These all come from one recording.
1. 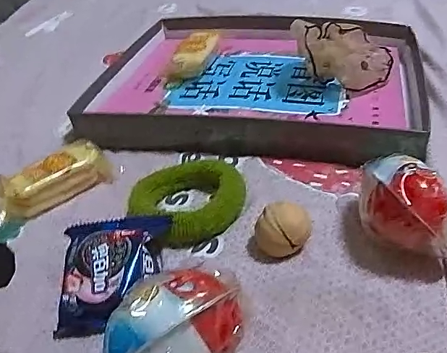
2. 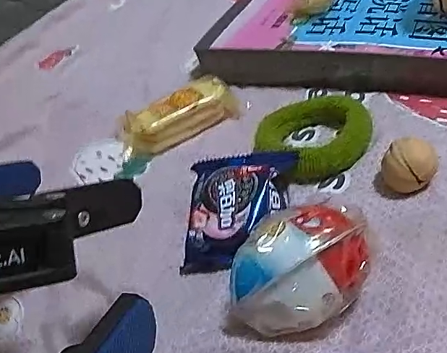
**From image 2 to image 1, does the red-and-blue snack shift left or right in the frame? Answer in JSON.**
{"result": "left"}

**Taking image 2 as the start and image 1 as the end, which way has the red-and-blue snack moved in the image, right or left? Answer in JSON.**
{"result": "left"}

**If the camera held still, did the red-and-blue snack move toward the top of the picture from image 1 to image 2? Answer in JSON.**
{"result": "yes"}

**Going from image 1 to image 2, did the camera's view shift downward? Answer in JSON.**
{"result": "yes"}

